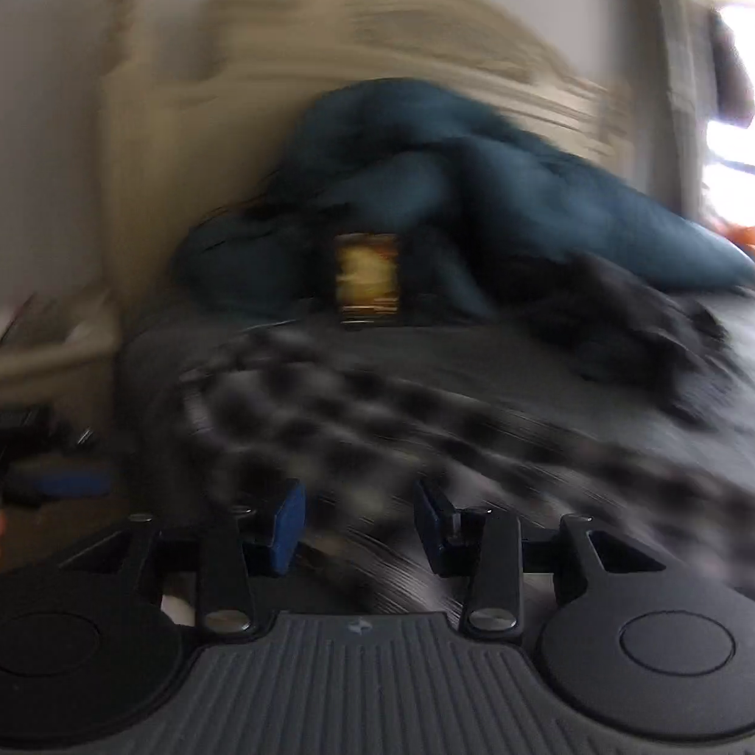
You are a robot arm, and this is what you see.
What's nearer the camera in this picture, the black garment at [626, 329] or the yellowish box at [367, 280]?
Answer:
The black garment.
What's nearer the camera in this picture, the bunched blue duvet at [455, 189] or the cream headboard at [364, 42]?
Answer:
The bunched blue duvet.
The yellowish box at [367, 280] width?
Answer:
9.3 cm.
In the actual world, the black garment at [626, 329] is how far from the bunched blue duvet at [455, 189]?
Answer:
40.1 cm.
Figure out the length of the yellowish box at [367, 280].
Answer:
13.5 cm.
